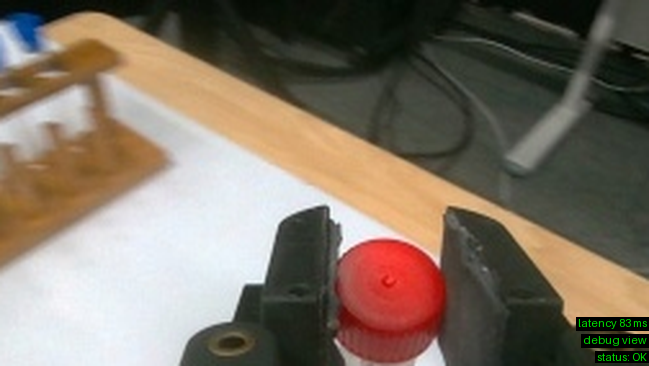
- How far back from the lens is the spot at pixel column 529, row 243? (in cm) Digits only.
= 42.7
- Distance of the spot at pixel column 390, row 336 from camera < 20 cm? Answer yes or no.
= yes
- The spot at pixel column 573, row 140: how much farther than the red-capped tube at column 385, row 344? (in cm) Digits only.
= 148.0
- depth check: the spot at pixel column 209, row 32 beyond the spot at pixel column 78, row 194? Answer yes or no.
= yes
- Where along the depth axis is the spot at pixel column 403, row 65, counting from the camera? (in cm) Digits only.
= 183.0
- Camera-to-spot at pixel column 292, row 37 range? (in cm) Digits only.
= 168.7
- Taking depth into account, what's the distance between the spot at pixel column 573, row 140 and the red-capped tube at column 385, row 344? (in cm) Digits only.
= 163.8
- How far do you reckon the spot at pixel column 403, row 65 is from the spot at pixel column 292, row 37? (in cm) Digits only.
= 37.9
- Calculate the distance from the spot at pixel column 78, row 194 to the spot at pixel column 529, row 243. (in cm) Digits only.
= 33.2
